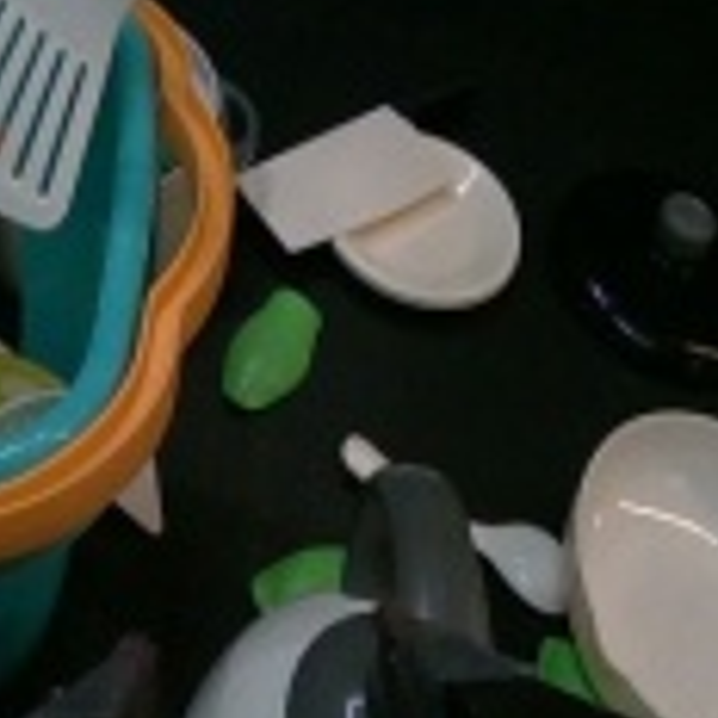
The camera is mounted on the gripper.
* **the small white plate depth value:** 48.5 cm
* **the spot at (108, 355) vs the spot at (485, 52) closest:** the spot at (108, 355)
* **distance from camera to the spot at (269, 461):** 39.3 cm
